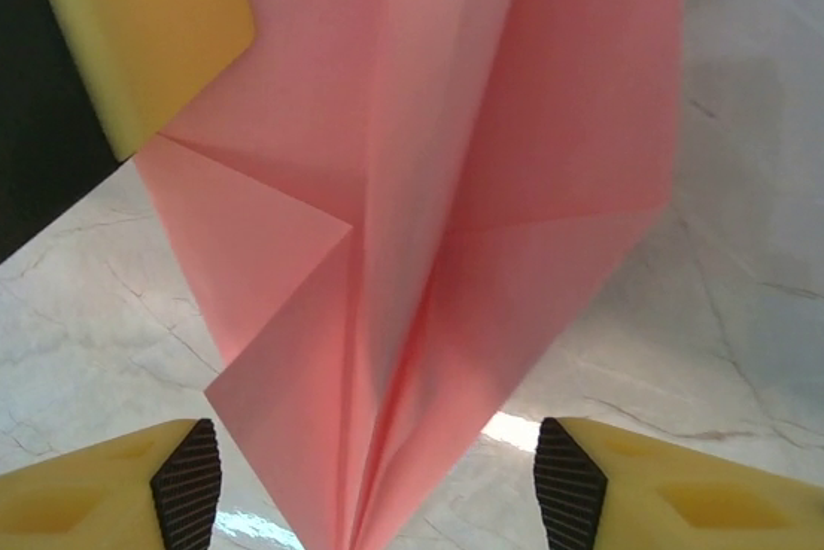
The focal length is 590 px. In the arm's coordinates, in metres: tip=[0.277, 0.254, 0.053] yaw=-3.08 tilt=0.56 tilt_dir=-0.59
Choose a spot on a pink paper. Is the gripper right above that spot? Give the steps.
Pink paper: pixel (398, 196)
Where the gripper would land: (461, 359)
Offset right in the picture ≈ -0.002 m
Offset up in the picture ≈ 0.038 m
Picture right, in the arm's axes = (cos(yaw), sin(yaw)) = (cos(-3.08), sin(-3.08)) = (-0.998, -0.062)
Picture up, in the arm's axes = (-sin(yaw), cos(yaw)) = (0.062, -0.998)
Move = offset right · picture right + offset up · picture up = -0.002 · (-0.998, -0.062) + 0.038 · (0.062, -0.998) = (0.004, -0.038) m
Goal = tip + move = (0.277, 0.254) + (0.004, -0.038) = (0.281, 0.216) m
Length of the move = √(0.004² + (-0.038)²) = 0.038 m
Lined up (within 0.02 m)? 0.038 ≥ 0.02, so no
